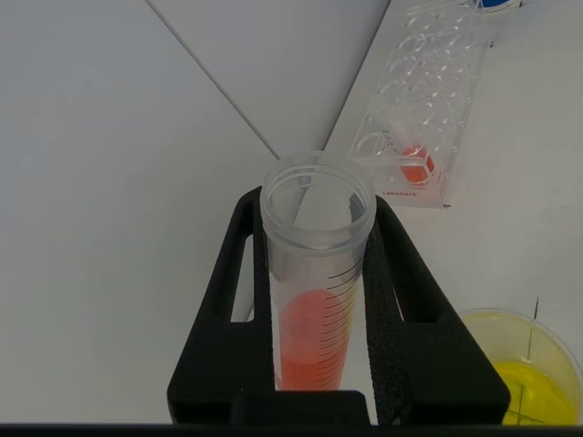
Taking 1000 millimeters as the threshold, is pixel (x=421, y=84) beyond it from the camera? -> No
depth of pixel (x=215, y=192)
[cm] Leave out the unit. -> 41.0
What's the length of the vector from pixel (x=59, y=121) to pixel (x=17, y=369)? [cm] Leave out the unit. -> 18.6
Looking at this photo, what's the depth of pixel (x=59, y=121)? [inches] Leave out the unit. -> 11.3
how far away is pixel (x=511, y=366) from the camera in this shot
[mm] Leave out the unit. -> 314
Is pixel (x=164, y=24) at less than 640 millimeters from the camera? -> Yes
